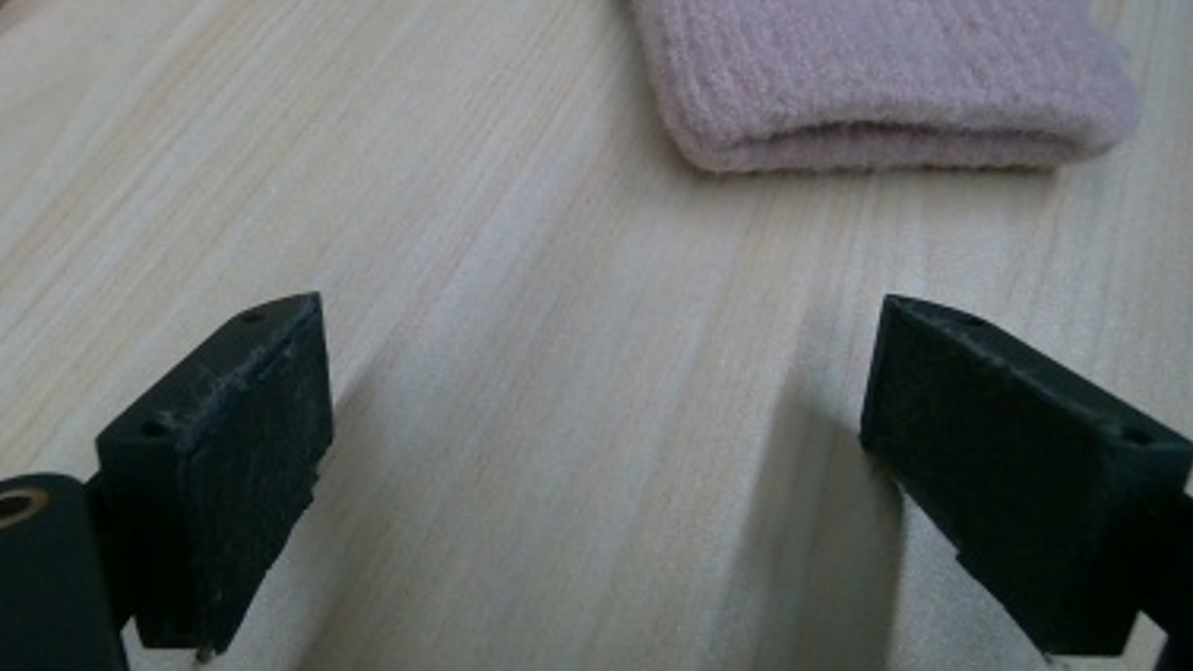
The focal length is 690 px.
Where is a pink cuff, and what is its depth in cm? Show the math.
Pixel: (881, 61)
Opposite edges: (640, 42), (1112, 42)
Size in the image = 1112 - 640 = 472 px
True size ≈ 8.7 cm
Depth = focal length × true size / size in the image = 690 × 8.7 / 472 = 12.7 cm
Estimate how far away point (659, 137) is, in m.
0.133
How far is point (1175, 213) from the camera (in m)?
0.126
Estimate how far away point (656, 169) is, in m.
0.129
